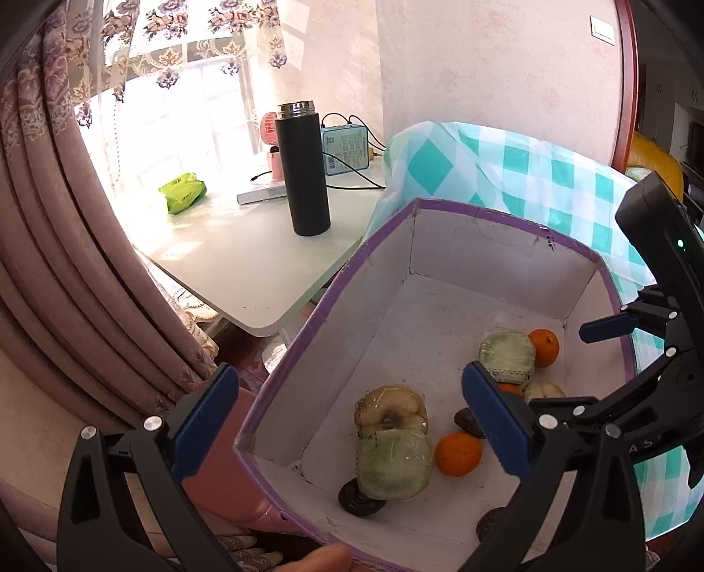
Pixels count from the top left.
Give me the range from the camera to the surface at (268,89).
79.4 cm

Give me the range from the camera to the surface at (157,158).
72.0 cm

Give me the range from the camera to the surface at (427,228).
31.3 cm

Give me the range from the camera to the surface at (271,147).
59.7 cm

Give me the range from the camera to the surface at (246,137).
100.5 cm

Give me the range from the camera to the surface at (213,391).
8.4 cm

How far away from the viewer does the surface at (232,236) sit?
46.7 cm

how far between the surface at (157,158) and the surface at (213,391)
105.4 cm

